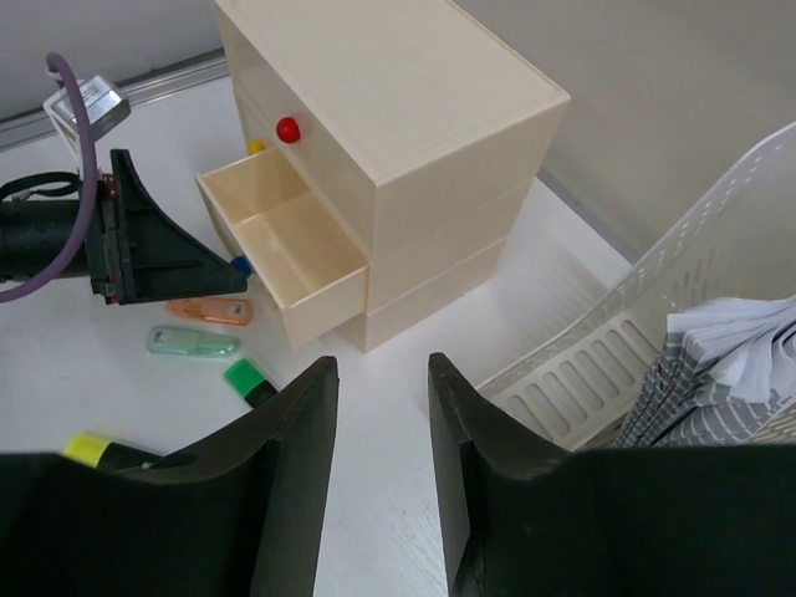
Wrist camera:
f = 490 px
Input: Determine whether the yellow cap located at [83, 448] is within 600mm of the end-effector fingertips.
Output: Yes
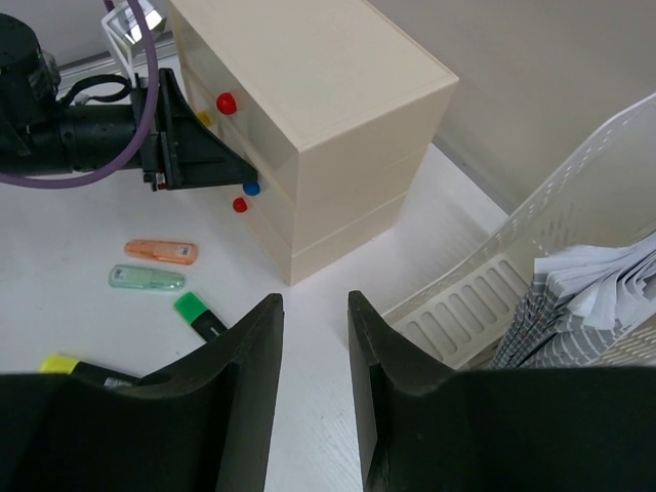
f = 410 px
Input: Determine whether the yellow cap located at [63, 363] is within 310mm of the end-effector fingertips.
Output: No
